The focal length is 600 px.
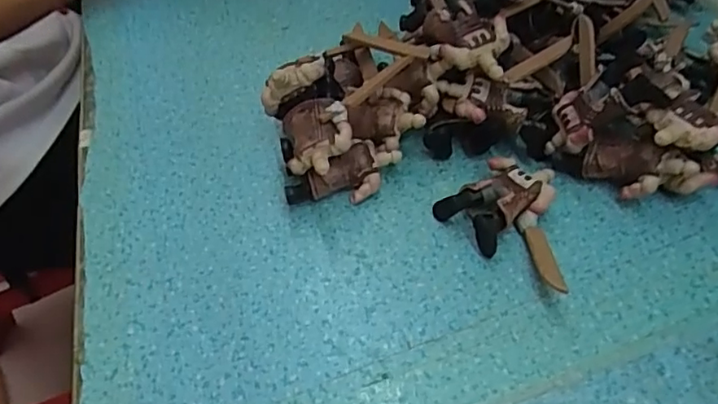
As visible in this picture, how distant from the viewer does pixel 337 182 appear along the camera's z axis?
29.8cm

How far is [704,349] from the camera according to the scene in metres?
0.24

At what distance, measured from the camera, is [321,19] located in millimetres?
426

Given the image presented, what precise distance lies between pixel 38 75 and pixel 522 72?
48.4 cm

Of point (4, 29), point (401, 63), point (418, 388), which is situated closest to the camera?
point (418, 388)

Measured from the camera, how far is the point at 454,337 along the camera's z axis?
248mm

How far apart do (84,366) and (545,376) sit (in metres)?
0.19

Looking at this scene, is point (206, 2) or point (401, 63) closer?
point (401, 63)

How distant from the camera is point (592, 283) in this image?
26.2cm

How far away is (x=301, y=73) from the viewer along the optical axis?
290mm

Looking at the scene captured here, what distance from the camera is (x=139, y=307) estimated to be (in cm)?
26.8

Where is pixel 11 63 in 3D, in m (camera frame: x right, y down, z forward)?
(-0.320, -0.127, 0.550)

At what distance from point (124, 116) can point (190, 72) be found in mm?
53

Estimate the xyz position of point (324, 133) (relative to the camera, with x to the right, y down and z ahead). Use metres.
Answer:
(-0.017, -0.033, 0.286)

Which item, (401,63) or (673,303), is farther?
(401,63)

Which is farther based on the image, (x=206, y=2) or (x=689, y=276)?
(x=206, y=2)

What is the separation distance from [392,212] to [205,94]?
154 mm

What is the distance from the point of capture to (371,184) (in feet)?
0.98

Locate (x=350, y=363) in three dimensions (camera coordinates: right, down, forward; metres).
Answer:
(-0.003, 0.066, 0.243)

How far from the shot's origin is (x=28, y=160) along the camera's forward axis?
1.678 ft

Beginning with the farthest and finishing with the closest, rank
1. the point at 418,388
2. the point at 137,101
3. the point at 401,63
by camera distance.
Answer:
the point at 137,101, the point at 401,63, the point at 418,388

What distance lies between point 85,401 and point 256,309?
7.6 centimetres

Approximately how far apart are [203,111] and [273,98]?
84 millimetres
